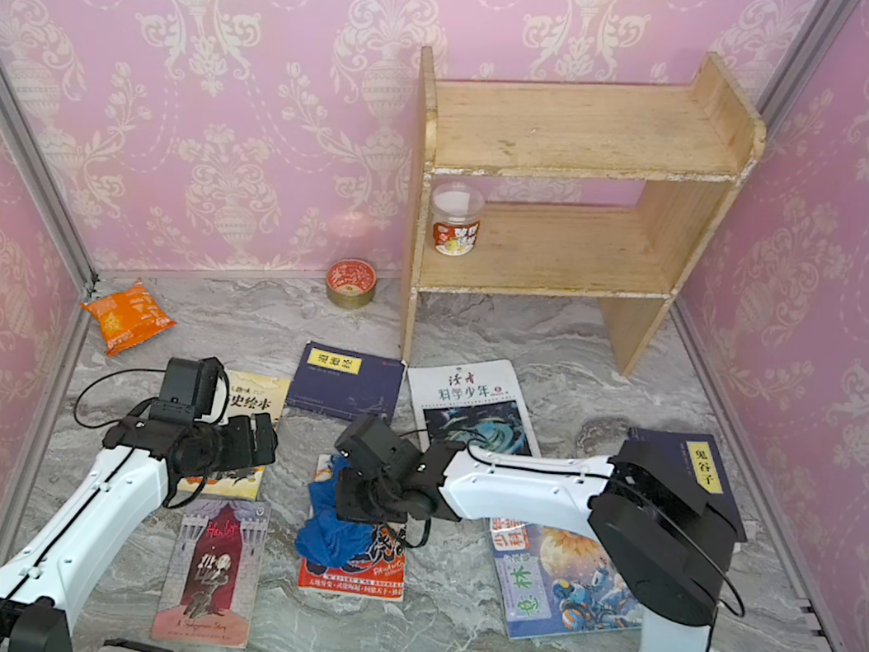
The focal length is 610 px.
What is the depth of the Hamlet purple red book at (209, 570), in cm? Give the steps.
Edge pixels: (199, 643), (219, 497)
Actual size ≈ 19.7 cm
Size in the image = √((219 - 199)² + (643 - 497)²) = 147 px
Depth = focal length × actual size / size in the image = 610 × 19.7 / 147 = 81.7 cm
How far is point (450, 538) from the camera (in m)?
0.888
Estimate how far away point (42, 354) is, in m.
1.123
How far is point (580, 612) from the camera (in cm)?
81.7
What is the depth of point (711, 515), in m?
0.505
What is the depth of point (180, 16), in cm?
89.2
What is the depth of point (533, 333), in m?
1.144
